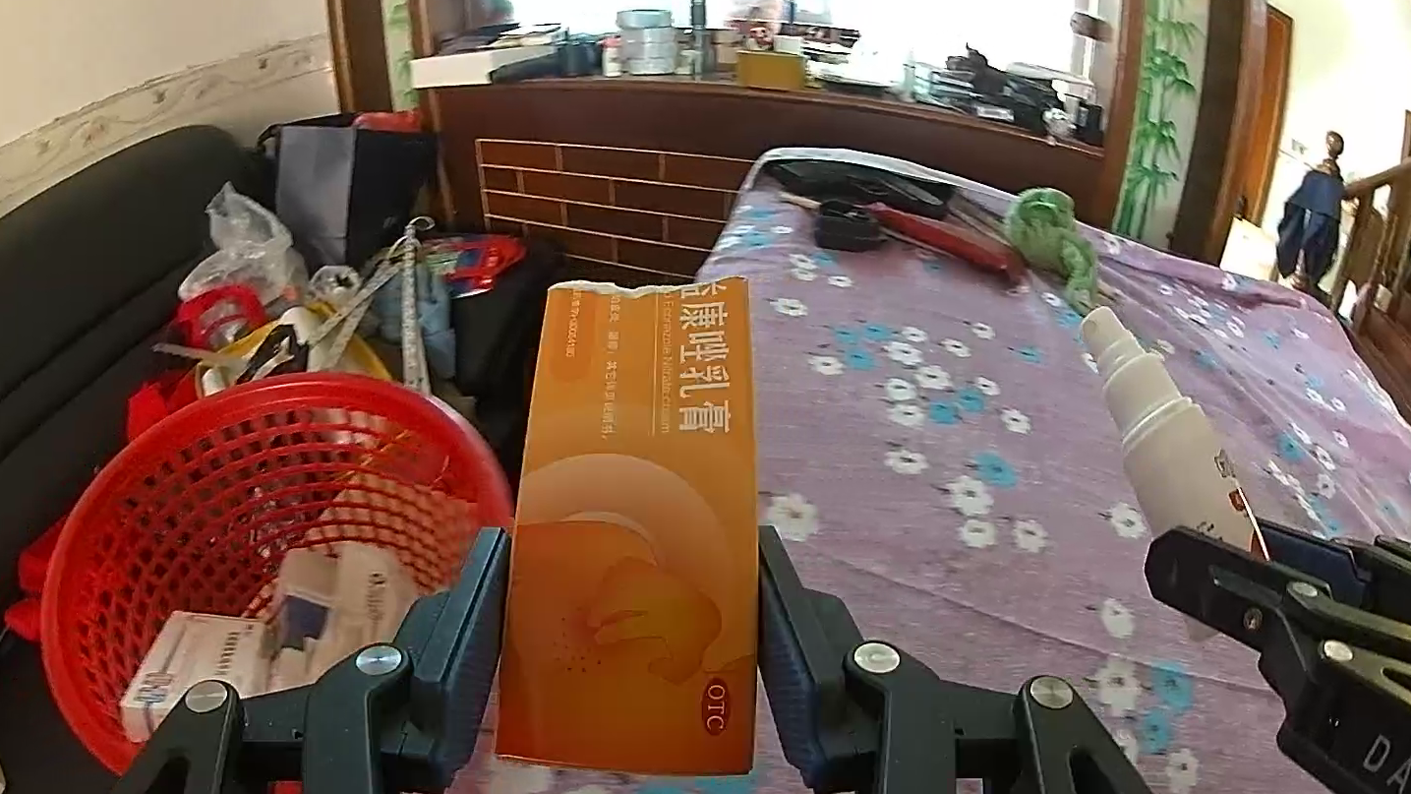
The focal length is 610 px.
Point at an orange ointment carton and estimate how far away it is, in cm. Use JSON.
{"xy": [637, 519], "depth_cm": 10.8}
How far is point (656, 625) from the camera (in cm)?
9.8
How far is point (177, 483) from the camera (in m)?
0.237
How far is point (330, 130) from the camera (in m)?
0.887
